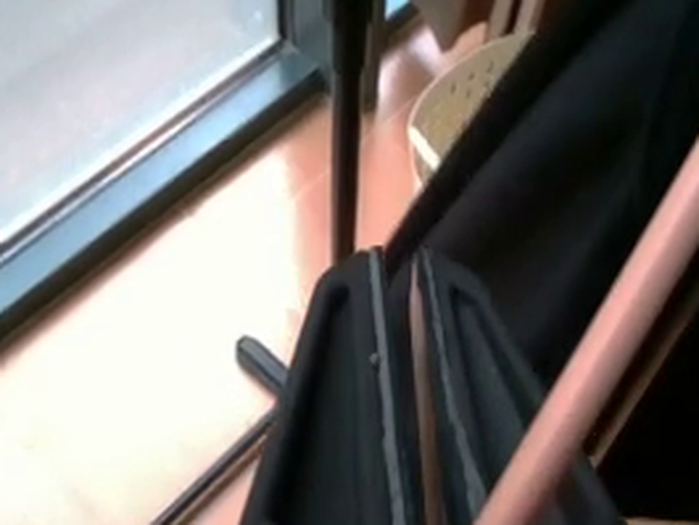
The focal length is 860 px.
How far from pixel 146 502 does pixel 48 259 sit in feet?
1.292

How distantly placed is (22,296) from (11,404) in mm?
160

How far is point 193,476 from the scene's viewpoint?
1194 mm

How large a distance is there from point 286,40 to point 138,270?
47.0 centimetres

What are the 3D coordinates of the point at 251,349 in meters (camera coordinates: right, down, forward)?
(-0.146, 0.130, 1.278)

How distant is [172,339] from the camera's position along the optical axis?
51.28 inches

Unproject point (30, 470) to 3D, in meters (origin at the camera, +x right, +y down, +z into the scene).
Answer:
(-0.450, 0.293, 1.186)

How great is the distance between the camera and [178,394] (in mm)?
1257

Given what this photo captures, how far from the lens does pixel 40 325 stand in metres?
1.304

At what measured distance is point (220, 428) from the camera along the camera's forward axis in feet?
4.043

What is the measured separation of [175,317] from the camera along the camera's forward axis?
1319 millimetres

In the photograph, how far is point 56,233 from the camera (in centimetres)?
130.9

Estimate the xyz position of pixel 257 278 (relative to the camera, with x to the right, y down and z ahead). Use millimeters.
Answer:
(-147, 26, 1364)

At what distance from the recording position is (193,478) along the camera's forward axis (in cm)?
119.2

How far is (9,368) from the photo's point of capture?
4.162 ft
